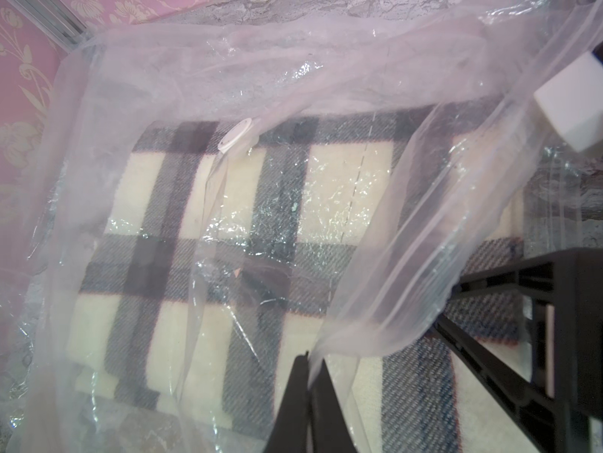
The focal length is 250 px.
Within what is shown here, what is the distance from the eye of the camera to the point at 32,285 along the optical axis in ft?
0.99

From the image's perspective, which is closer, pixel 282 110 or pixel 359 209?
pixel 359 209

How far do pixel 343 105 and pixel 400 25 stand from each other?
11.7 centimetres

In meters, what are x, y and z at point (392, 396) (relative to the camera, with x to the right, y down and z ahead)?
(0.063, 0.109, 0.173)

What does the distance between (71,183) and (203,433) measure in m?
0.33

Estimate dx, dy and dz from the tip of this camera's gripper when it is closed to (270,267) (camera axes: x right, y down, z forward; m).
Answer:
(-0.031, -0.015, 0.132)

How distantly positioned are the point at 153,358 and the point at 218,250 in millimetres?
107

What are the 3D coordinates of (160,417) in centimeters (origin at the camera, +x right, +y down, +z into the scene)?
(-11.9, 15.2, 22.2)

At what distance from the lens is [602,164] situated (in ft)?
0.62

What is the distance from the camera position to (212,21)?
14.27 inches

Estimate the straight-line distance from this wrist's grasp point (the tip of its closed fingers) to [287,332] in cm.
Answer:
11.3

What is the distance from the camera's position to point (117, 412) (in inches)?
9.23

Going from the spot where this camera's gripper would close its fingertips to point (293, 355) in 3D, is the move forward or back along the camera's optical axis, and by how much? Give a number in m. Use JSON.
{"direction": "forward", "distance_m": 0.102}

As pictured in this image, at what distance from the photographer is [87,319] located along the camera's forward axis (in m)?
0.27

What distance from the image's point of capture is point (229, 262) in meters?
0.24

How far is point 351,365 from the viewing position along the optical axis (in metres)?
0.18

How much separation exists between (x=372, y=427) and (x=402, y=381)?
0.04 metres

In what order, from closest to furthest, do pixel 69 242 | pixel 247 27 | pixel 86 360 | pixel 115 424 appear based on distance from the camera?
1. pixel 115 424
2. pixel 86 360
3. pixel 69 242
4. pixel 247 27

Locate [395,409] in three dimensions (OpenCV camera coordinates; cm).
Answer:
(6.4, 11.6, 17.1)

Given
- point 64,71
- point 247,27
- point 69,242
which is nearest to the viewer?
point 69,242

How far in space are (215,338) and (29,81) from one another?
0.47 meters

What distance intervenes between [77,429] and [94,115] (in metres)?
0.36

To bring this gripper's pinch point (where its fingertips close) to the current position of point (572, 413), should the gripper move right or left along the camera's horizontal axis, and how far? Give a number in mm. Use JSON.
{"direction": "right", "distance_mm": 91}

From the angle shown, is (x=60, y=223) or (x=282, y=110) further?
(x=60, y=223)

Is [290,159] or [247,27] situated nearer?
[290,159]

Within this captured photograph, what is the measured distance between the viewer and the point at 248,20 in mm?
344

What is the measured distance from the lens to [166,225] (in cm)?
27.8
